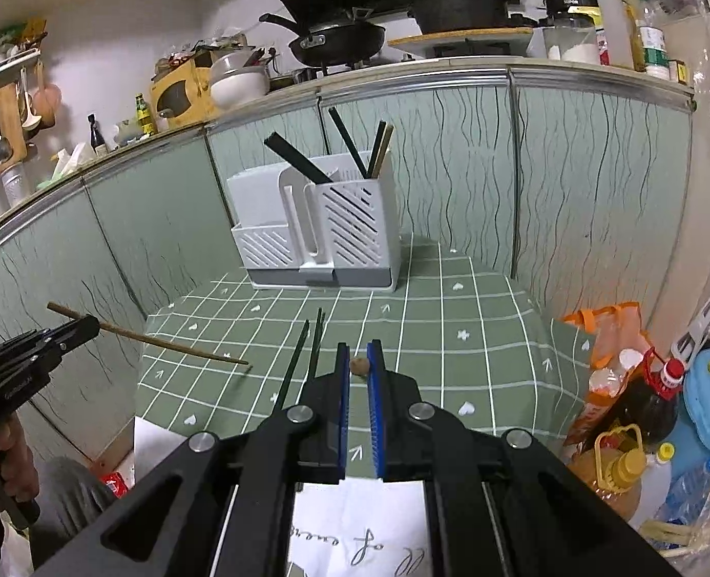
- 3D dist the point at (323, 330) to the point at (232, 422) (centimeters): 16.1
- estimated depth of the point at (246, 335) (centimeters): 41.2
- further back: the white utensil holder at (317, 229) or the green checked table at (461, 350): white utensil holder
